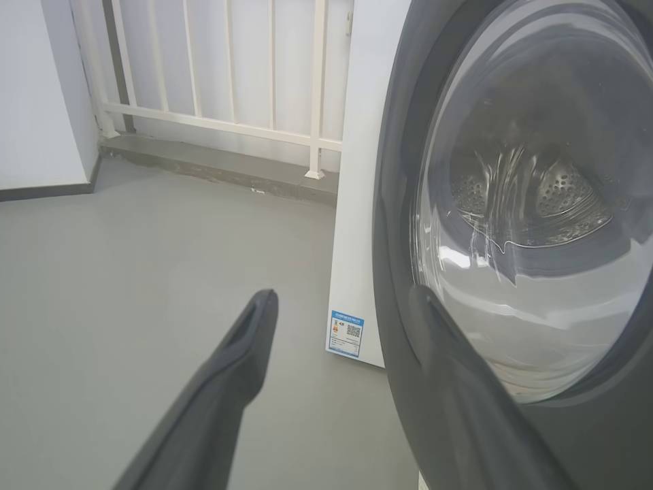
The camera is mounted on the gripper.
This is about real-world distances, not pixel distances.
point-to-point distance the spot at (88, 383)–the spot at (367, 124): 0.65 m
the spot at (242, 150) observed depth: 1.50 m
distance from the spot at (448, 174) to the spot at (249, 136): 1.19 m
estimated depth of the spot at (88, 383): 0.62 m
range to the spot at (367, 124): 0.45 m
